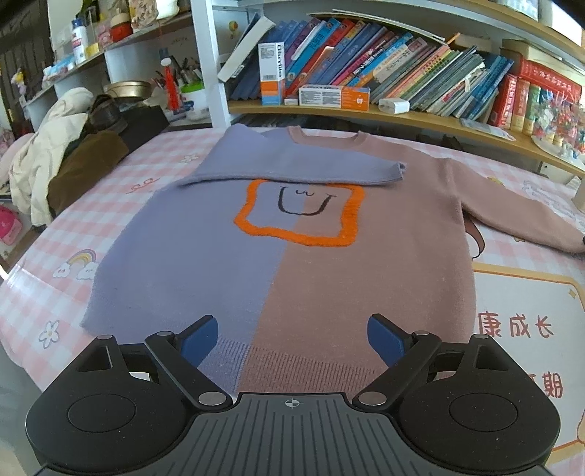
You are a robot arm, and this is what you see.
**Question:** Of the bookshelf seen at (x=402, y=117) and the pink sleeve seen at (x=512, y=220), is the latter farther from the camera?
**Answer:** nope

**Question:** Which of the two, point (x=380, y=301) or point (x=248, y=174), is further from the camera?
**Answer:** point (x=248, y=174)

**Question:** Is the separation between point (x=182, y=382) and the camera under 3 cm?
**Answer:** nope

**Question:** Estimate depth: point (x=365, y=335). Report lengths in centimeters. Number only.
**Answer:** 19.2

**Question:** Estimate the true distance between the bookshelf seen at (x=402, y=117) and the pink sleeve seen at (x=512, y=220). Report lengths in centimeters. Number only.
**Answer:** 29.6

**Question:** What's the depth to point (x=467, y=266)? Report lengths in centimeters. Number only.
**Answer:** 22.4

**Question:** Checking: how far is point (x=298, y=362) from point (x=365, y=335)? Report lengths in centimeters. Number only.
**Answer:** 5.4

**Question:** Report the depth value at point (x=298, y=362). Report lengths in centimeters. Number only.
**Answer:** 18.0

